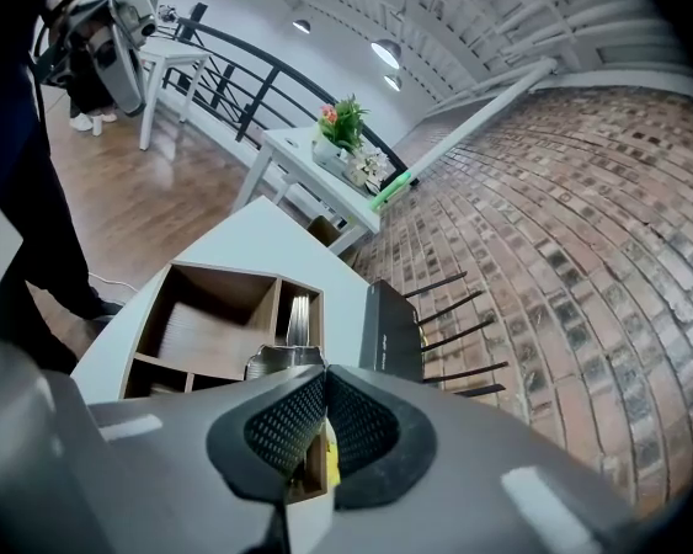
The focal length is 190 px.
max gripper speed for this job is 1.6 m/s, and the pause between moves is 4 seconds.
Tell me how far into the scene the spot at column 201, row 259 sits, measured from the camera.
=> About 22.3cm
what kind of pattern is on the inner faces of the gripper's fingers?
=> they have a dark mesh-like grid of small holes or dimples.
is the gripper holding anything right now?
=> it's hard to be sure, but there's a shiny metallic-looking object right at the gripper's tips that it may be holding or touching.
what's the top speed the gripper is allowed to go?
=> 1.6 m/s
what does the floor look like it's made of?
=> the floor looks like it's made of wood.
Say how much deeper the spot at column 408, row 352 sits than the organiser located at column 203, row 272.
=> About 23.7cm
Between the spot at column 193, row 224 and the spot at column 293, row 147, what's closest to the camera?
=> The spot at column 293, row 147
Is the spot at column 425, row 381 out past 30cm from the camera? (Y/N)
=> Y
